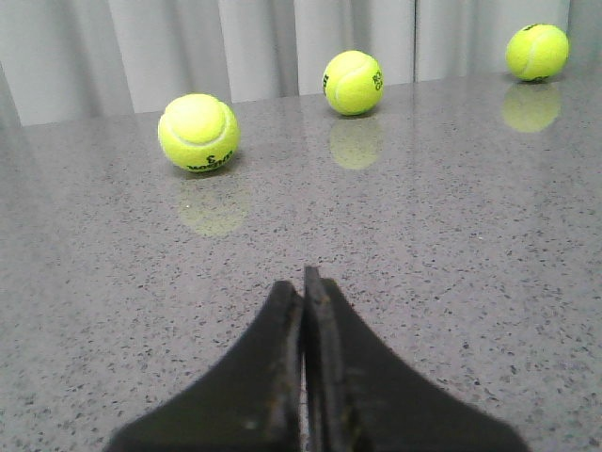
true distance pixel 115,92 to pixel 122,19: 4.0 inches
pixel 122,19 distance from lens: 23.4 inches
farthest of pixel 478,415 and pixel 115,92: Pixel 115,92
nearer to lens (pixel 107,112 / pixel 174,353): Pixel 174,353
